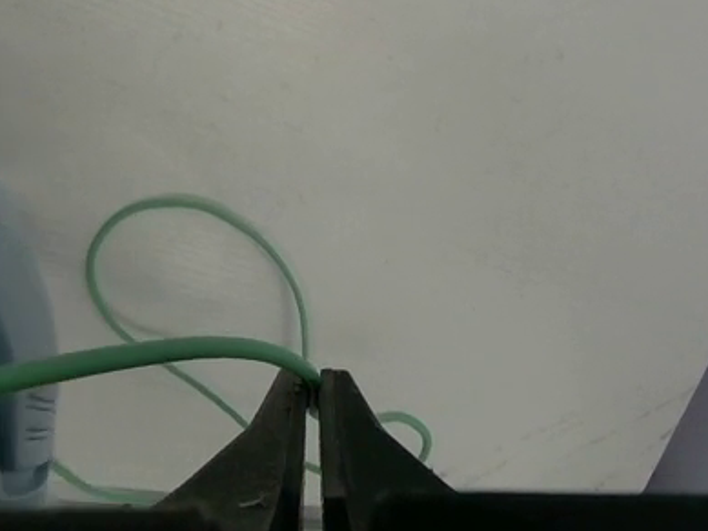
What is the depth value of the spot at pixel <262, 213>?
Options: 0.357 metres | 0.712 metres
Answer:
0.357 metres
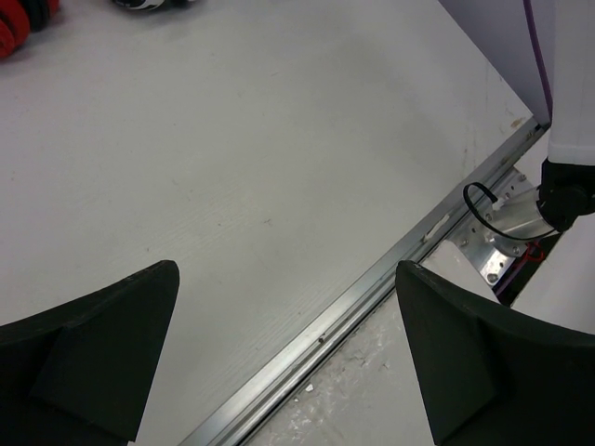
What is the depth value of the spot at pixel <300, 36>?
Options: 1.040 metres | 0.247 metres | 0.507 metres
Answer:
0.507 metres
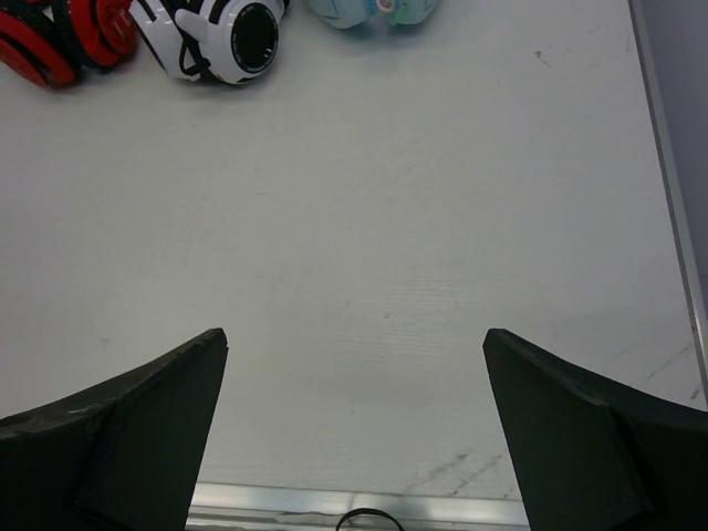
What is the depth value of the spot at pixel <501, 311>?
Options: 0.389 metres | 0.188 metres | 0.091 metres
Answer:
0.389 metres
